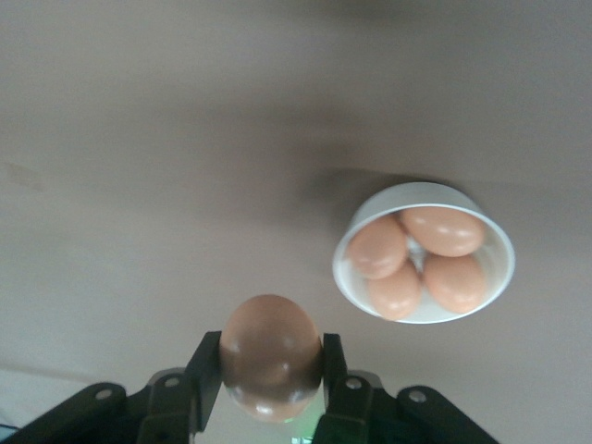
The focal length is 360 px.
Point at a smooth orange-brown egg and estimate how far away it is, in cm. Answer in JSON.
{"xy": [455, 281], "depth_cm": 25.0}
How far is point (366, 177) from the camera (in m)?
0.261
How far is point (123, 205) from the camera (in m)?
0.320
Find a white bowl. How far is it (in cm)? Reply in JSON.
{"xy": [494, 254], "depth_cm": 24.6}
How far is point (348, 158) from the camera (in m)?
0.254
